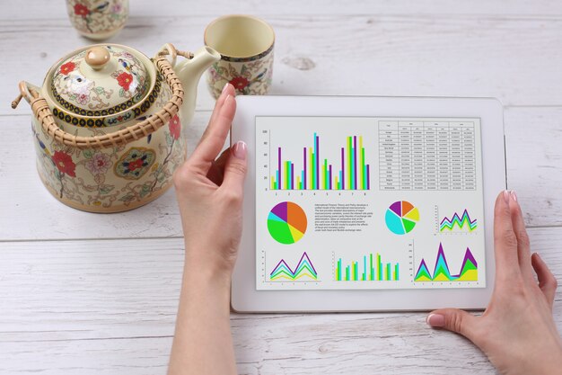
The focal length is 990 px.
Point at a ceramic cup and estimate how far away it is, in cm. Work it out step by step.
Location: (241, 54)
Edge pixels: (236, 15), (245, 94)
Apparent size = sqrt((245 - 236)**2 + (94 - 15)**2) = 80 px
Actual size ~ 7.6 cm
Depth = focal length * actual size / apparent size = 990 * 7.6 / 80 = 94.0 cm
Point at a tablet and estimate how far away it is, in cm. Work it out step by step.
Location: (368, 201)
Edge pixels: (244, 215), (505, 185)
Apparent size = sqrt((505 - 244)**2 + (215 - 185)**2) = 263 px
Actual size ~ 22.9 cm
Depth = focal length * actual size / apparent size = 990 * 22.9 / 263 = 86.2 cm
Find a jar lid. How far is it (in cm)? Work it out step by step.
Location: (100, 81)
Edge pixels: (51, 87), (149, 74)
Apparent size = sqrt((149 - 51)**2 + (87 - 74)**2) = 99 px
Actual size ~ 8.2 cm
Depth = focal length * actual size / apparent size = 990 * 8.2 / 99 = 82.0 cm
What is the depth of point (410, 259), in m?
0.863
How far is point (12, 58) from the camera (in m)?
0.999
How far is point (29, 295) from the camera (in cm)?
86.2
